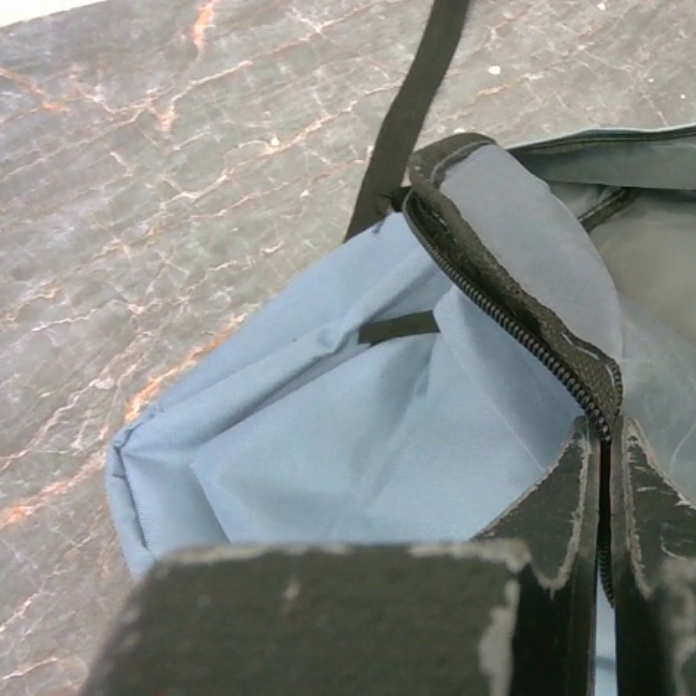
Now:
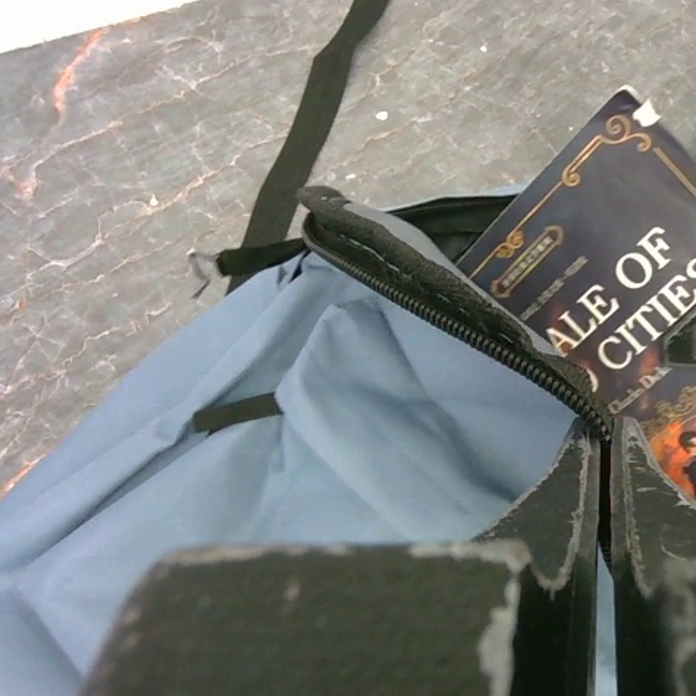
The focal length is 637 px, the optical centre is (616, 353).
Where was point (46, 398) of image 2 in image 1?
[170, 321]
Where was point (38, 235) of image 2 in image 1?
[173, 167]
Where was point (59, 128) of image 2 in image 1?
[197, 64]
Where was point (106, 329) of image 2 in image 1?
[225, 262]
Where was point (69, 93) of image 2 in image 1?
[207, 30]
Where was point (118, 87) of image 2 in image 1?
[250, 27]
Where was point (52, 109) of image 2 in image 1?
[191, 45]
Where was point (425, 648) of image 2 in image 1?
on the gripper
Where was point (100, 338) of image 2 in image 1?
[220, 270]
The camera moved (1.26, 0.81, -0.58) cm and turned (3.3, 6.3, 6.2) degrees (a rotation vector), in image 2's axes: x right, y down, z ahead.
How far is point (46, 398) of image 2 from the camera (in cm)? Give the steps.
In image 1: (170, 321)
Lens distortion: too large to triangulate
Estimated depth ≈ 36.0 cm
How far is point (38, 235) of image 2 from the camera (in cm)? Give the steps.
In image 1: (173, 167)
Lens distortion: too large to triangulate
Estimated depth ≈ 39.0 cm
